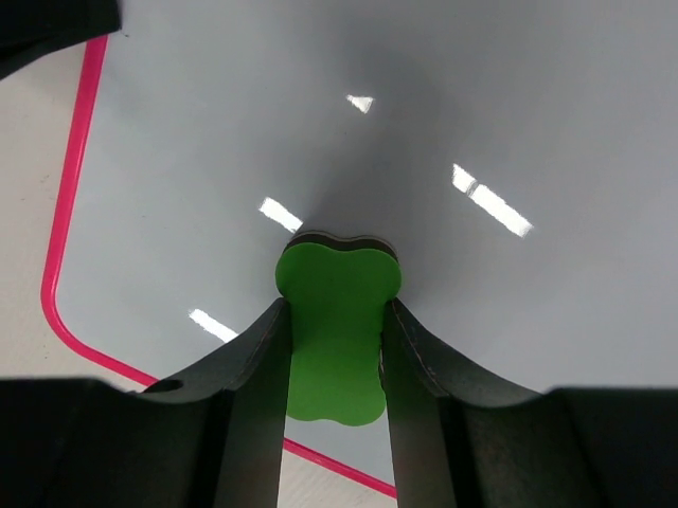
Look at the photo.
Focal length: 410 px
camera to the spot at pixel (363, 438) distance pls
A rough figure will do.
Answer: about 0.18 metres
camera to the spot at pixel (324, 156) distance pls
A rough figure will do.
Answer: about 0.14 metres
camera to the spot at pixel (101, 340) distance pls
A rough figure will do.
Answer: about 0.18 metres
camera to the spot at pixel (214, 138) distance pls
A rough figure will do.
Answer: about 0.14 metres
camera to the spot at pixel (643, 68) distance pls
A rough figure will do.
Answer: about 0.12 metres
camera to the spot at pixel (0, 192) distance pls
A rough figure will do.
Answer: about 0.16 metres
